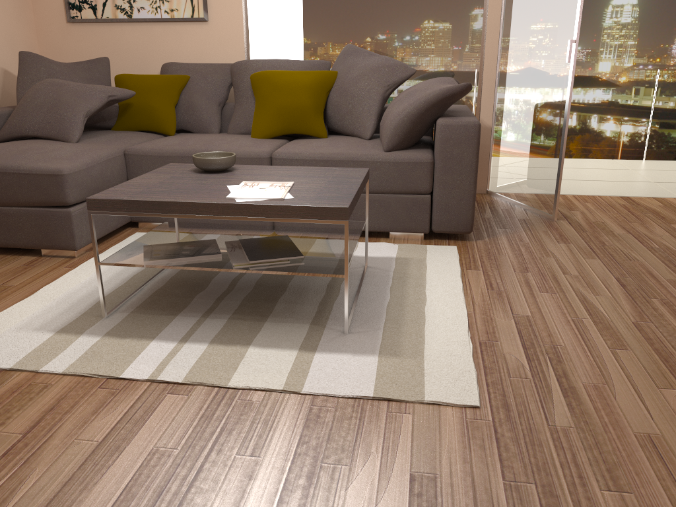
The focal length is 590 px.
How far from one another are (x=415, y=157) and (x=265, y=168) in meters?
1.00

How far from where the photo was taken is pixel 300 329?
2523 mm

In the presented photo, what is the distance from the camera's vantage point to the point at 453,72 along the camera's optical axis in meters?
4.80

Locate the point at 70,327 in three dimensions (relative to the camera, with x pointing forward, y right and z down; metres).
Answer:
(2.54, -1.16, 0.32)

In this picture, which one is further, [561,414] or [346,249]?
[346,249]

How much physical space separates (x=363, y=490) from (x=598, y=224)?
3.19 m

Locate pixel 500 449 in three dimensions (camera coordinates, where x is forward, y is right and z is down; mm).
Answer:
(1758, 489, 590)

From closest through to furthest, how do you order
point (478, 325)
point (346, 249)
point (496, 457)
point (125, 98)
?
point (496, 457), point (346, 249), point (478, 325), point (125, 98)

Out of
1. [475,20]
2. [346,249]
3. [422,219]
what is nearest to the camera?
[346,249]

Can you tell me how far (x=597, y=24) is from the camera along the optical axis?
311 inches

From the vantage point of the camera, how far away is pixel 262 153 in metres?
3.72

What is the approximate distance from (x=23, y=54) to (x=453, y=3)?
331cm

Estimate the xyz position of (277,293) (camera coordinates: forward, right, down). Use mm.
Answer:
(2898, -299, 198)

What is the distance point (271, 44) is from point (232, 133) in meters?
1.02

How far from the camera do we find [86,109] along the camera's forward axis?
3.91 metres

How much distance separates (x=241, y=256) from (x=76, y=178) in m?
1.38

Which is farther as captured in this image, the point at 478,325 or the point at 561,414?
the point at 478,325

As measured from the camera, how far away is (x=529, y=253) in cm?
351

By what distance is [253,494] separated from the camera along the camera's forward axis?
158cm

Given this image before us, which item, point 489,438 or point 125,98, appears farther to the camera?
point 125,98

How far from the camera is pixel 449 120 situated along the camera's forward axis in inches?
138

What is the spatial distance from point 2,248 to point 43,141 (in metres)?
0.75

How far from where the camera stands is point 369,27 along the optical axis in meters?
4.78
